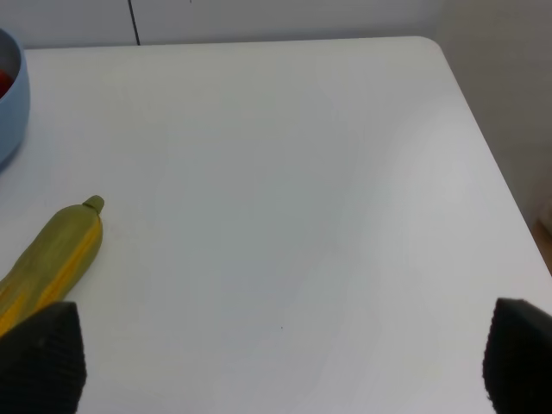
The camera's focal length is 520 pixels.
**Taking depth into account, what's the distance between pixel (94, 300) and pixel (478, 230) (millimeters)? Leave out the unit.**
349

**Give me the range from the camera to pixel (364, 179). Answer in millimeters. Leave out the unit.**
535

**Say how far pixel (242, 98) is from pixel (318, 393). Answer in millimeters. Leave out the unit.**
368

**Give me the range from the camera to pixel (318, 393). Answer in millimeters. Leave out the unit.**
385

**What depth would a depth sensor at the camera report for pixel (307, 38) (millimeters)? Leave out the unit.**
723

**does the camera sit more than 500 millimeters from pixel (242, 98)
Yes or no?**
Yes

**I need the actual distance from pixel (452, 237) to pixel (364, 179), not the on-screen one. Answer in millimeters. Leave out the unit.**
105

**Checking: how far is pixel (94, 300) from my camera right now (millimeters)? Leave out the unit.**
434

